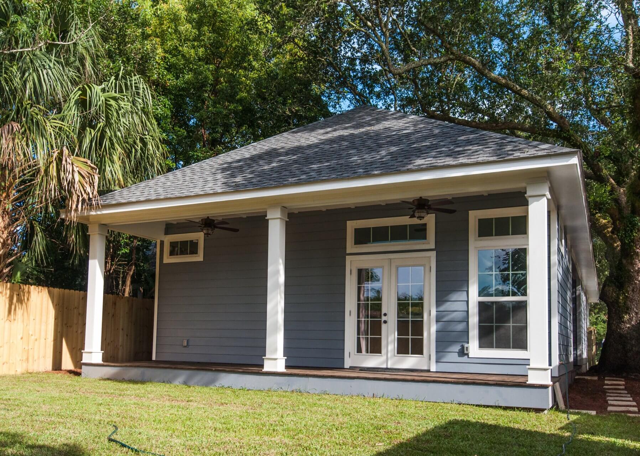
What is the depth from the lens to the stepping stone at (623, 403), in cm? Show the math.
Edges: (607, 402), (636, 404)
Real span across the view ≈ 39.5 cm
Span in pixels = sqrt((636 - 607)^2 + (404 - 402)^2) = 29 px
Focal length ≈ 600 px
Distance from the camera = focal length * real span / span in pixels = 600 * 39.5 / 29 = 817.2 cm
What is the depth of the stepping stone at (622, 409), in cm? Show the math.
Edges: (607, 408), (637, 409)
Real span across the view ≈ 39.0 cm
Span in pixels = sqrt((637 - 607)^2 + (409 - 408)^2) = 30 px
Distance from the camera = focal length * real span / span in pixels = 600 * 39.0 / 30 = 780.0 cm
